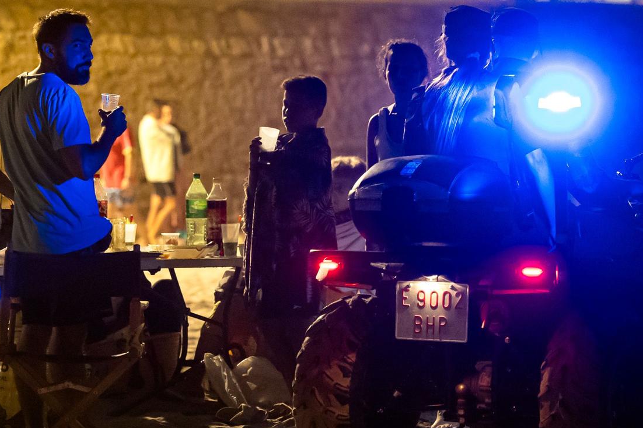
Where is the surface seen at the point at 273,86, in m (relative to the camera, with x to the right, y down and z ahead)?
(-0.56, -1.49, 40.08)

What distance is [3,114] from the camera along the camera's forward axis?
527 inches

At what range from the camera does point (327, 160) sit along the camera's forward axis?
53.0 ft

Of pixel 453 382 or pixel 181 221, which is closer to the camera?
pixel 453 382

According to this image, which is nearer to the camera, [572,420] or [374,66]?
[572,420]

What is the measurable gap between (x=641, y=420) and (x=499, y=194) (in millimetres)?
981

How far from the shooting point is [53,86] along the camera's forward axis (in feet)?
43.1

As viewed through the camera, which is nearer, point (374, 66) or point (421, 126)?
point (421, 126)

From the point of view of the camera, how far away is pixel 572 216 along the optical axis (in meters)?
12.6

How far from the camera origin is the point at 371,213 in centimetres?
1248

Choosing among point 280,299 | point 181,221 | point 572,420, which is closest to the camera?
point 572,420

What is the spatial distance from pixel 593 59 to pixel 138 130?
325 inches

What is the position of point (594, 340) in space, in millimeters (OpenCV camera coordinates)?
(950, 440, 12054)

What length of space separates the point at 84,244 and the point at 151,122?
23.7 meters

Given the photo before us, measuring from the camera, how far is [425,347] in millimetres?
12791

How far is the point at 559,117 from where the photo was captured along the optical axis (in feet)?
41.1

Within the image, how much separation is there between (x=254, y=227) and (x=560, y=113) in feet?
11.7

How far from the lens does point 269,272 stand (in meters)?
15.9

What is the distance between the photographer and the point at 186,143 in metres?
38.4

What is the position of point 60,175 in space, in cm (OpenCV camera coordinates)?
(-99, -15, 1314)

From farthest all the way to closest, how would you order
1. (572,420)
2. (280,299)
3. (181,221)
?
(181,221), (280,299), (572,420)

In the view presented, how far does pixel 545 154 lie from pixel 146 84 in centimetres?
2622

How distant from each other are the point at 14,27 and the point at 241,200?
3709 mm
